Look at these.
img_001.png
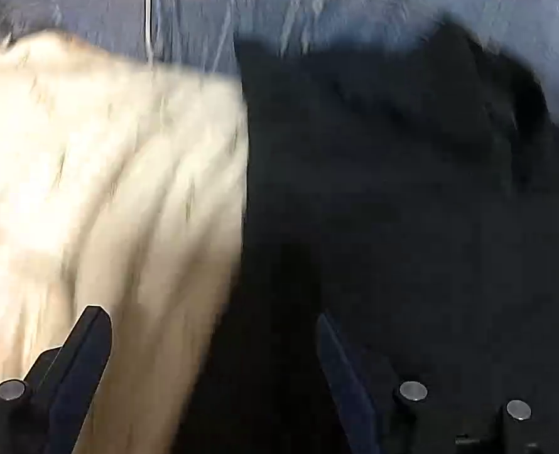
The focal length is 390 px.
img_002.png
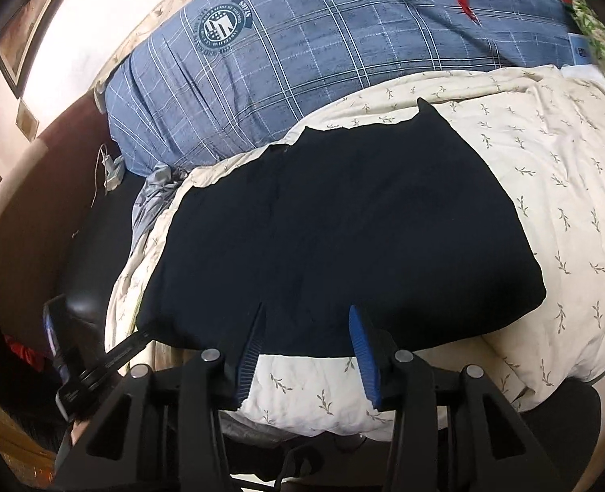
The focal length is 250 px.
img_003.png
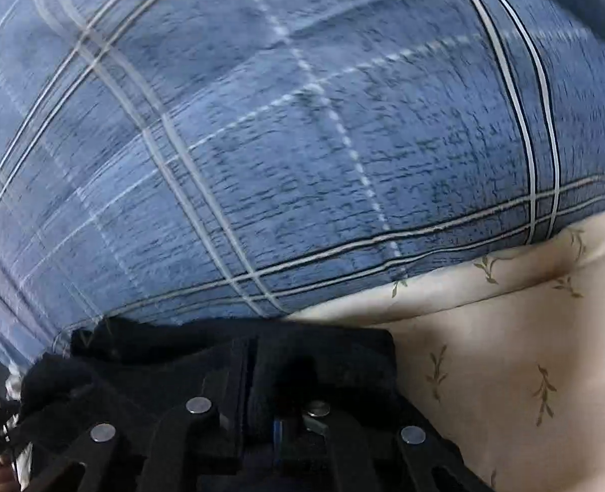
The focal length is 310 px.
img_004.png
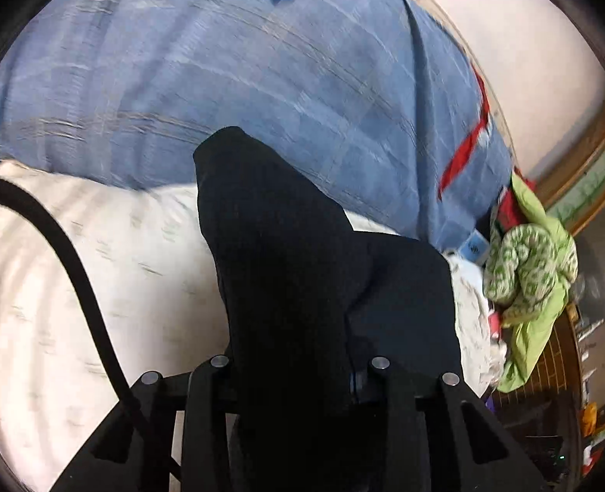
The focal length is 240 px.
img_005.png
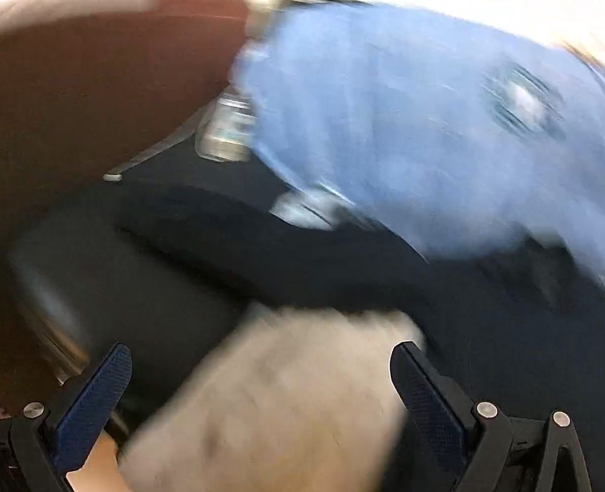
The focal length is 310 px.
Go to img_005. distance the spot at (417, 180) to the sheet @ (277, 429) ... 17.7 inches
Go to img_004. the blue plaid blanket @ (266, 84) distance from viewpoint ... 9.5 inches
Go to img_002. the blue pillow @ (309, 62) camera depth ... 16.0 inches
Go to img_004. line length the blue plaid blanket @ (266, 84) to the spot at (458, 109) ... 15.0 inches
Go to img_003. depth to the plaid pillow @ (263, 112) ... 5.3 inches
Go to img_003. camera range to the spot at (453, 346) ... 5.1 inches
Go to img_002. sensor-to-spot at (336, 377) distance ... 7.9 inches
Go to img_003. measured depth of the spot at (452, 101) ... 4.4 inches
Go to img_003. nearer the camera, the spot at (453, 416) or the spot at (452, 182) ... The spot at (453, 416)
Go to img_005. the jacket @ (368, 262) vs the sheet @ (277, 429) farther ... The jacket
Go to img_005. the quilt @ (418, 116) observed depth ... 19.6 inches
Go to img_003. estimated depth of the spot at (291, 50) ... 4.5 inches
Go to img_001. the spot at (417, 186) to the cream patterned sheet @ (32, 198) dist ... 8.7 inches
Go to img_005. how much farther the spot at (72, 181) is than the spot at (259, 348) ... 2.5 inches
